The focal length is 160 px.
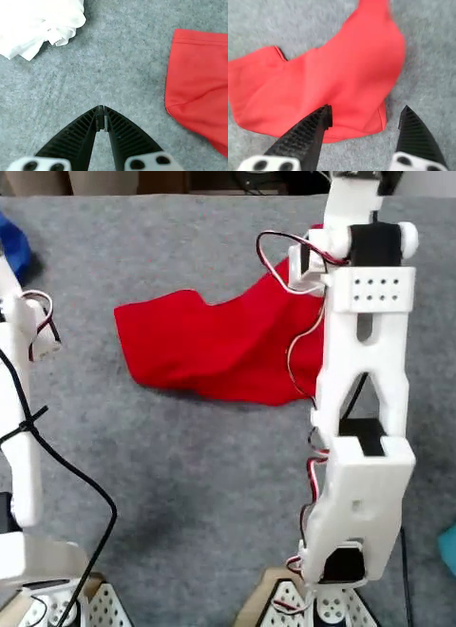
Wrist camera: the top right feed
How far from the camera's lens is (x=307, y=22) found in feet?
0.92

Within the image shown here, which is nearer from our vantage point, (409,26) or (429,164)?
(429,164)

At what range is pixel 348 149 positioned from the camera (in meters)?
0.27

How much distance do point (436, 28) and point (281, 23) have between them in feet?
0.84

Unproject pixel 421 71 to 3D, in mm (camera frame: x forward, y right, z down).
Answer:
(258, 129, -19)

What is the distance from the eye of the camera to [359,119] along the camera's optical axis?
0.24m

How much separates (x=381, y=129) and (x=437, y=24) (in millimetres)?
185

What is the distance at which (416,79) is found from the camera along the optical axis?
0.850ft

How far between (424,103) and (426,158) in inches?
8.01

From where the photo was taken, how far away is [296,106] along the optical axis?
25.0 cm

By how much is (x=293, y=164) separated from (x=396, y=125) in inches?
8.78

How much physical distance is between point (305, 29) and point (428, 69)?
0.21 m

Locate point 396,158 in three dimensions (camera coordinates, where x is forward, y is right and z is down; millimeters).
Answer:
(76, 26, 35)

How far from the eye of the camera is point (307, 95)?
0.795 ft

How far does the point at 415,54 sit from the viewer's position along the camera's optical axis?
0.26 metres

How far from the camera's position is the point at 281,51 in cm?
28.7

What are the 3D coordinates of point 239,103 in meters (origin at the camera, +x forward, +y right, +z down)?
(0.267, -0.165, 0.034)

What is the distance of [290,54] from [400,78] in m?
0.19

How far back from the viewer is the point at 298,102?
0.821 feet

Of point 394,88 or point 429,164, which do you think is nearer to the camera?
point 429,164

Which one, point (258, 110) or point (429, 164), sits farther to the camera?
point (258, 110)
